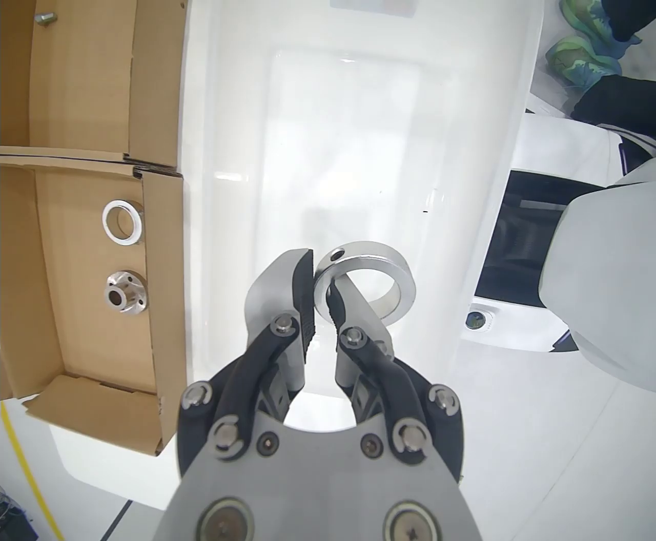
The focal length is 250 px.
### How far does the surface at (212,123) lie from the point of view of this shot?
~241 mm

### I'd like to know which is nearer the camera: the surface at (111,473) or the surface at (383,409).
the surface at (383,409)

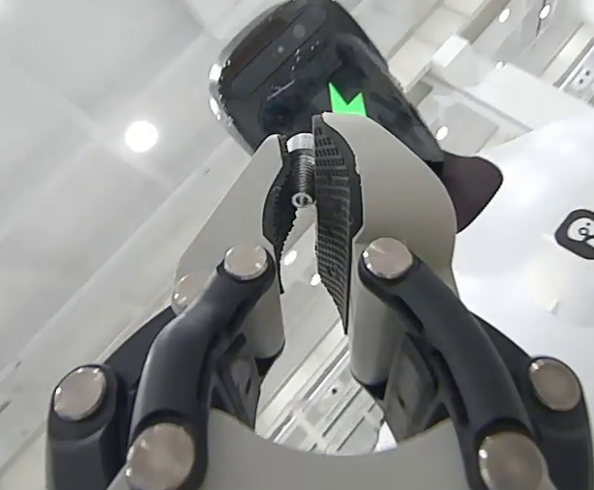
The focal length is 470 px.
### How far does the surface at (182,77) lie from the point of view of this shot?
~3973 mm

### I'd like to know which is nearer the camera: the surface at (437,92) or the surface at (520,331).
the surface at (520,331)

